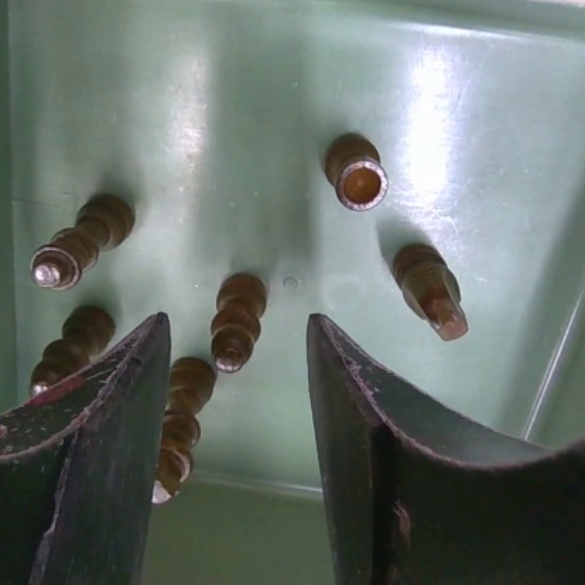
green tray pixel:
(226, 77)
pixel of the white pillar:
not visible
